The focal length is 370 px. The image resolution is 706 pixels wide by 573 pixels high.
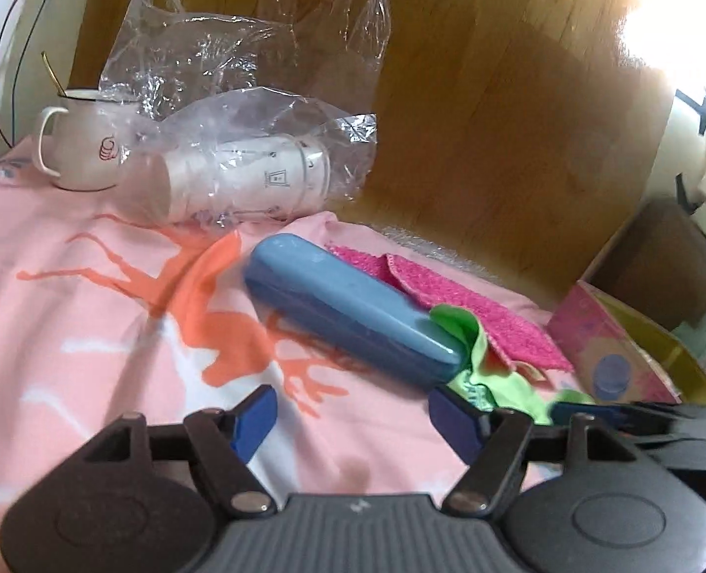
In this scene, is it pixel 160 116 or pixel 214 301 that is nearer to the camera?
pixel 214 301

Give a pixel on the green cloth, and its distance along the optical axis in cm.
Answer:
(478, 357), 21.3 cm

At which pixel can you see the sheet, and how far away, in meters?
(54, 323), 0.145 meters

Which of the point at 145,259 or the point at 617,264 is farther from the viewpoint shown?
the point at 617,264

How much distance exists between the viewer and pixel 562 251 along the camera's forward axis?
0.42m

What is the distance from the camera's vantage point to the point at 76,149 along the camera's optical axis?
0.23 meters

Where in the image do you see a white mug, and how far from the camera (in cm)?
[79,151], 22.9 cm

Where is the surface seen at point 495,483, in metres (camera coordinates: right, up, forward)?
(0.027, -0.038, 0.060)

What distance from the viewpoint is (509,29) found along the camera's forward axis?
27.6cm

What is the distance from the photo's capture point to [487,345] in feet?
0.78

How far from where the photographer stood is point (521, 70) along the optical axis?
0.30m

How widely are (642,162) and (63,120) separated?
61.9 centimetres

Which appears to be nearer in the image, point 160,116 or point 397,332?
point 397,332

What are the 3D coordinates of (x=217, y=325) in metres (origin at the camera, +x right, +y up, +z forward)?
(-0.074, -0.021, 0.193)

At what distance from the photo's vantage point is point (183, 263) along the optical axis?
9.06 inches

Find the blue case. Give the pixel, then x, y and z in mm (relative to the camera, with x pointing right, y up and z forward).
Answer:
[350,316], at (-1, -17, 211)

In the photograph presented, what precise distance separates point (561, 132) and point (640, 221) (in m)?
0.19

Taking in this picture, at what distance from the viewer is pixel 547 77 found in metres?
0.30

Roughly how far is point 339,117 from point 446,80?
11.6 centimetres

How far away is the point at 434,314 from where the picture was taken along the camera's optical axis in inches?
8.85

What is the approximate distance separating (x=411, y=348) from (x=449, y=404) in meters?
0.10
